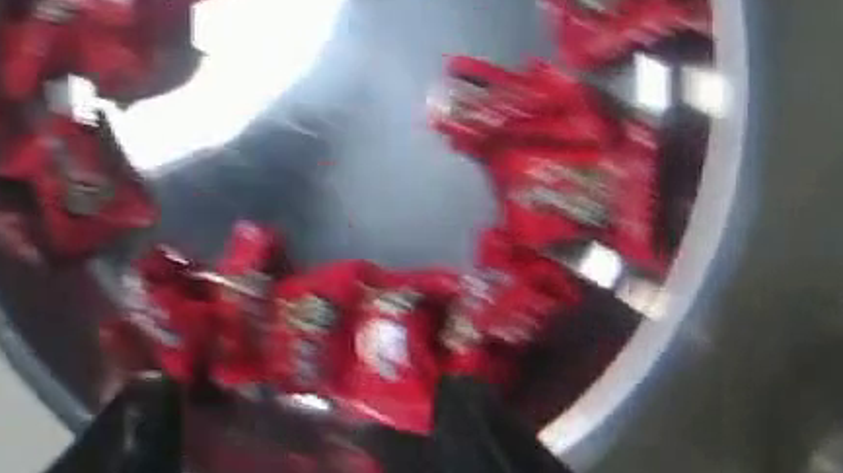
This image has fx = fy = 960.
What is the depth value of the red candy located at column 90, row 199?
around 28.7 centimeters
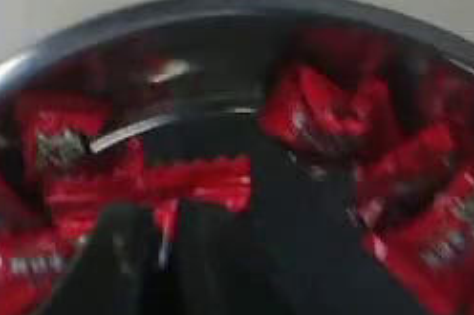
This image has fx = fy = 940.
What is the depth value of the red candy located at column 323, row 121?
around 26.4 centimeters
